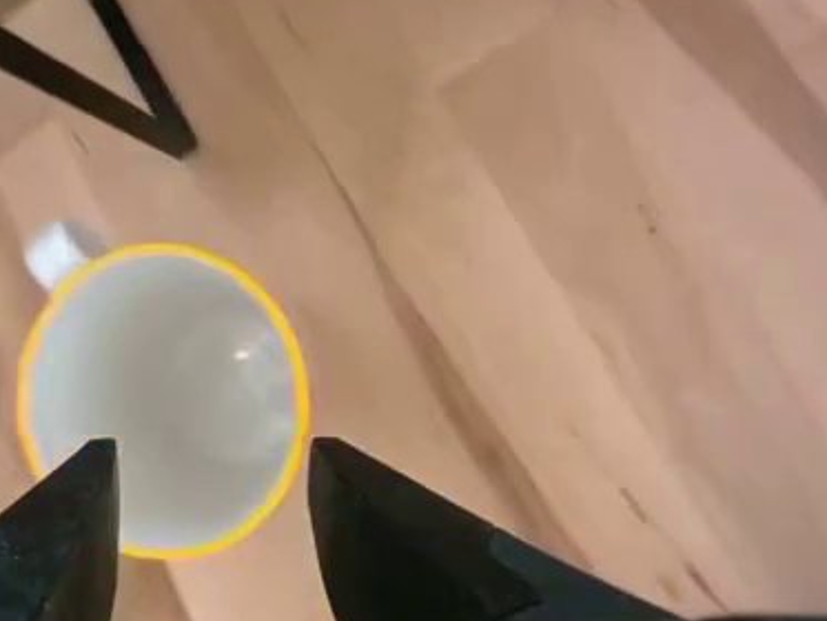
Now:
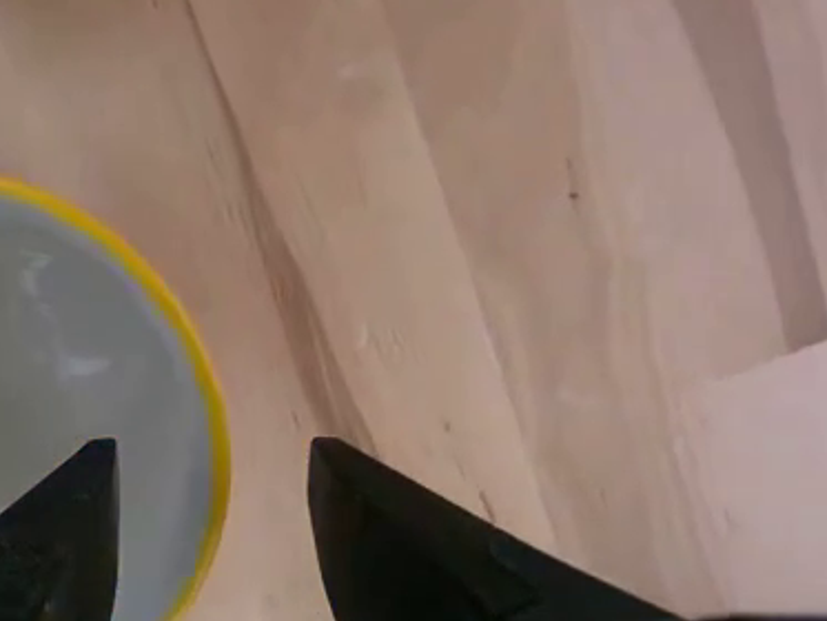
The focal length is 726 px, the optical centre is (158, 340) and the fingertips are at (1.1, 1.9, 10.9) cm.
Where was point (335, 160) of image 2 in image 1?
[442, 238]
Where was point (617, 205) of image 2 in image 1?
[694, 231]
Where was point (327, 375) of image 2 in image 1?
[463, 404]
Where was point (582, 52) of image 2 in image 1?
[632, 125]
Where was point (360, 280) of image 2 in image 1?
[477, 324]
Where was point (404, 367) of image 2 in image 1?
[524, 386]
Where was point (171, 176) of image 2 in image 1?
[323, 267]
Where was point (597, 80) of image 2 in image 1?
[651, 142]
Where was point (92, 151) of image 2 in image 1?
[268, 259]
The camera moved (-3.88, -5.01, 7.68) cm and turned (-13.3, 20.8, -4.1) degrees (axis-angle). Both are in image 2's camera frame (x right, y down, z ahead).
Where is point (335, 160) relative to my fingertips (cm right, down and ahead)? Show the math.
In image 1: (442, 238)
Lens distortion: small
Corrected for the turn = (442, 238) rotated by (13.3, -20.8, 4.1) degrees = (184, 81)
Shift in x = 184 − 335 = -151 px
Pixels from centre = 184 − 158 = 26 px
Depth = (focal length × move right − pixels from centre × move ahead) ÷ shift = (726 × (-3.88) − 26 × 7.68) ÷ (-151) = (-2816.88 − 199.68) ÷ (-151) = -3016.56 ÷ (-151) = 20.0 cm
Right of the camera = (x − centre x) × depth ÷ focal length = (335 − 158) × 20.0 ÷ 726 = 4.9 cm
Down from the camera = (y − centre y) × depth ÷ focal length = (160 − 340) × 20.0 ÷ 726 = -5.0 cm
From the fingertips = (right, down, depth) − fingertips = (4.9, -5.0, 20.0) − (1.1, 1.9, 10.9) = (3.8, -6.9, 9.1) cm
If I closed now, would that point be between the fingertips? no
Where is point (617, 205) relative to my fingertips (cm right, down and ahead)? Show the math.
In image 1: (694, 231)
Lens distortion: small
Corrected for the turn = (694, 231) rotated by (13.3, -20.8, 4.1) degrees = (388, 109)
Shift in x = 388 − 617 = -229 px
Pixels from centre = 388 − 158 = 230 px
Depth = (focal length × move right − pixels from centre × move ahead) ÷ shift = (726 × (-3.88) − 230 × 7.68) ÷ (-229) = (-2816.88 − 1766.4) ÷ (-229) = -4583.28 ÷ (-229) = 20.0 cm
Right of the camera ≈ 12.8 cm
Down from the camera ≈ -3.8 cm
From the fingertips = (right, down, depth) − fingertips = (12.8, -3.8, 20.0) − (1.1, 1.9, 10.9) = (11.7, -5.7, 9.1) cm
If I closed now, would that point be between the fingertips? no
